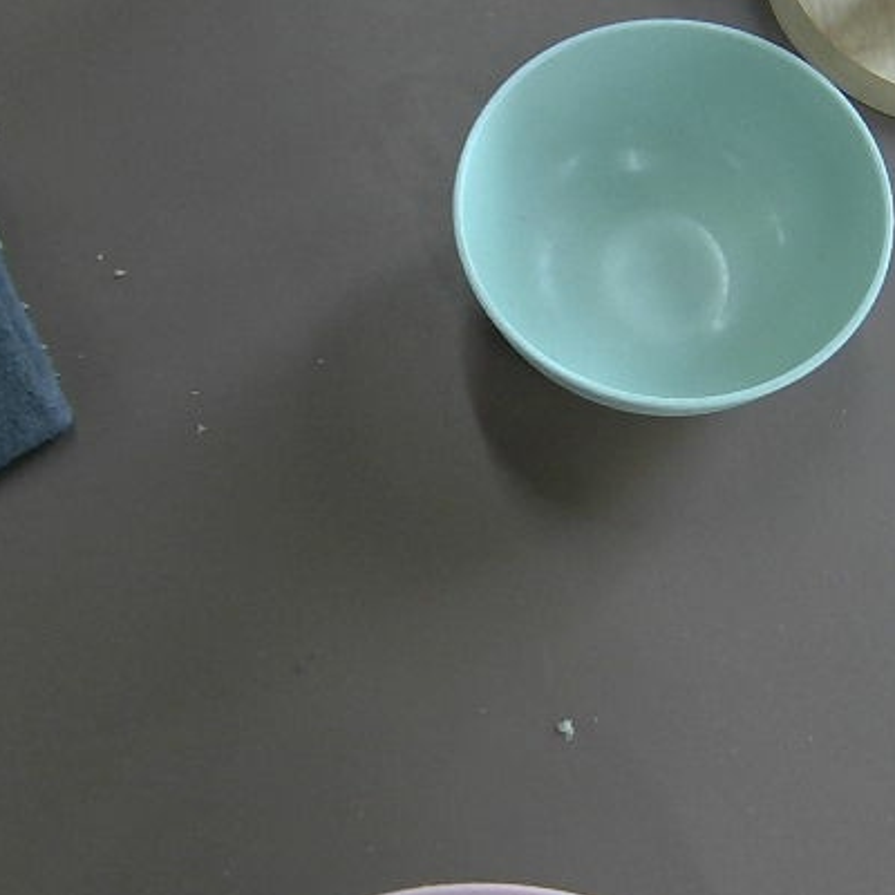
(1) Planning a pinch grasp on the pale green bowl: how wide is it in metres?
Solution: Approximately 0.133 meters.
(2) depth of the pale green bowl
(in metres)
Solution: Approximately 0.363 meters.
